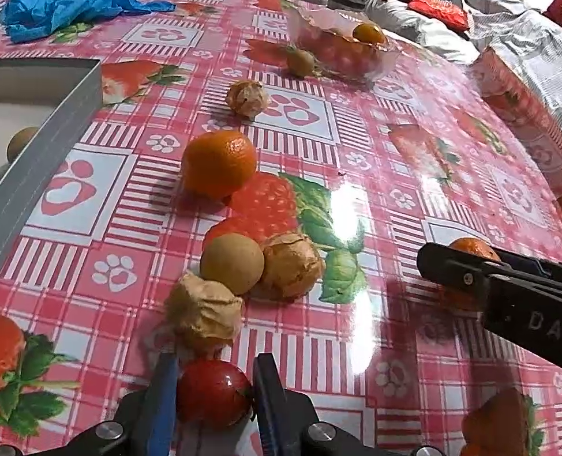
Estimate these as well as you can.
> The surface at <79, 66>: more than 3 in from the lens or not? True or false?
true
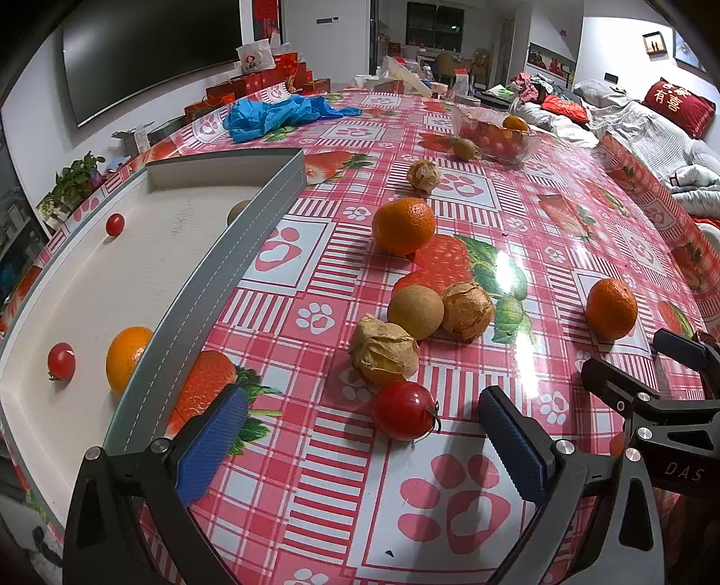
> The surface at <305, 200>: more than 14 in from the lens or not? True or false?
false
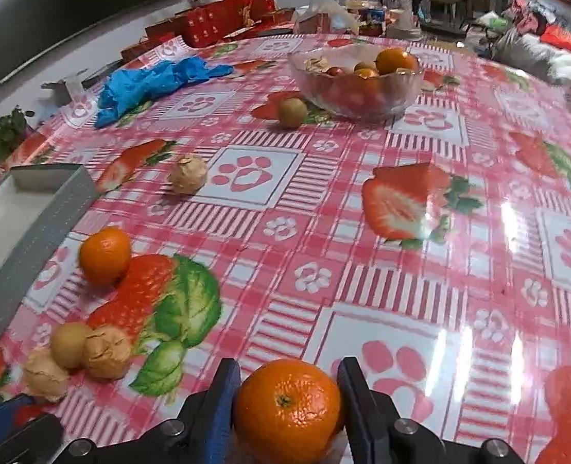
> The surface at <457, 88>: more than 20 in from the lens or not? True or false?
false
